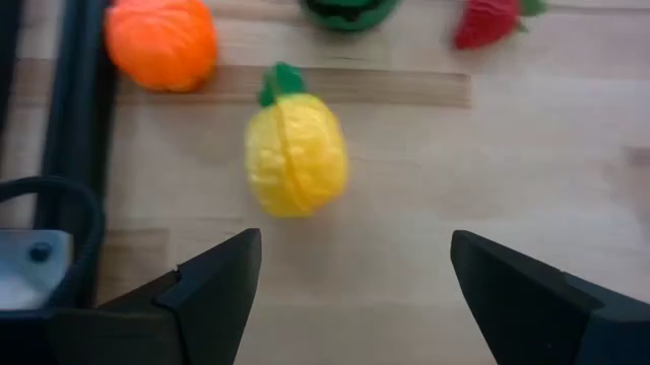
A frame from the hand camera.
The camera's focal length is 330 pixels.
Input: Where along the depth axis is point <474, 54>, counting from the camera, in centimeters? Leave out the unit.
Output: 20.1
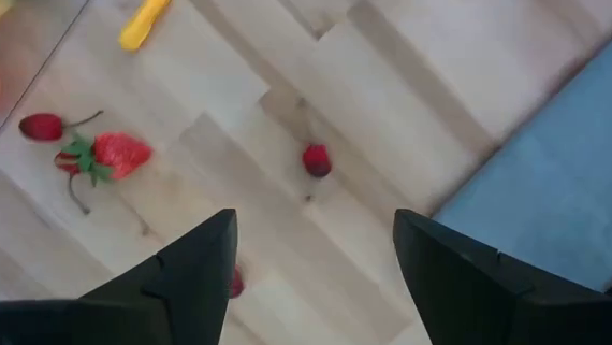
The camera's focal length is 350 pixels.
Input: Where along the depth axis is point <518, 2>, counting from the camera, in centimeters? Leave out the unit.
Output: 23.5
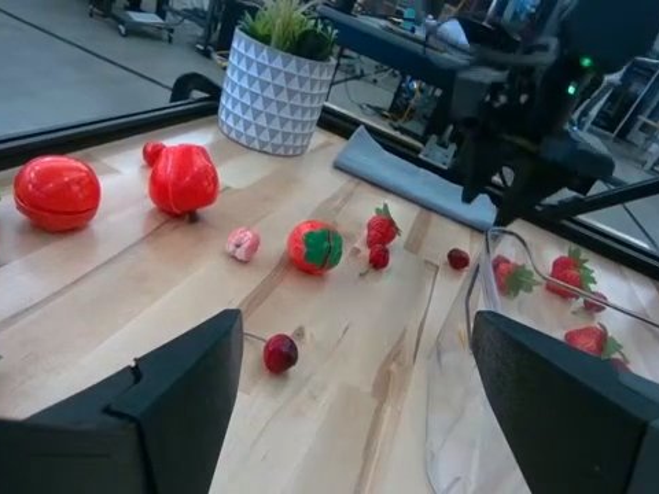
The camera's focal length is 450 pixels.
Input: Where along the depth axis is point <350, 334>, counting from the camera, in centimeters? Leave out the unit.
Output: 32.7
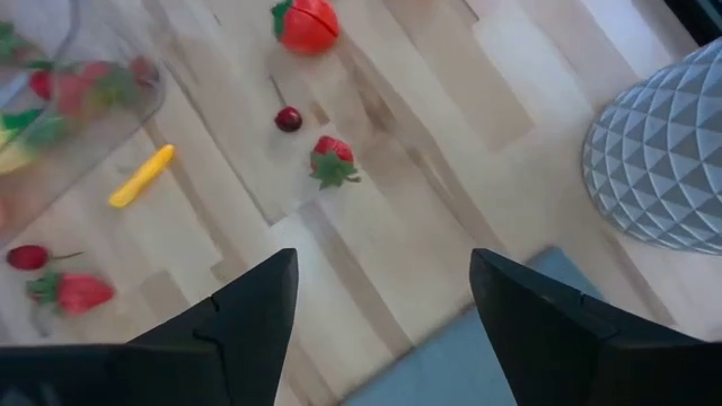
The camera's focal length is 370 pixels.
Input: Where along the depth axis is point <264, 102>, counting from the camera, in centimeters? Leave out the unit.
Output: 29.8
